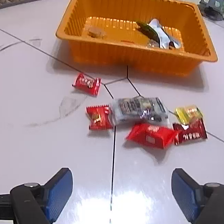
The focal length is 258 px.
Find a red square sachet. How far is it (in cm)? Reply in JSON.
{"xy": [99, 116], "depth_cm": 36.5}
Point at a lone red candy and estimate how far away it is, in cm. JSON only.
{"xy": [88, 83], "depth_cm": 40.8}
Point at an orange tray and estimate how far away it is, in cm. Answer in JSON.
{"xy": [91, 55], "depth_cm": 44.6}
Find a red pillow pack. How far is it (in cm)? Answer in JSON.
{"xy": [150, 135], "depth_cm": 34.6}
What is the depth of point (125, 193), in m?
0.320
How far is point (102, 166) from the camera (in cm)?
33.9
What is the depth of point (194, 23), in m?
0.511
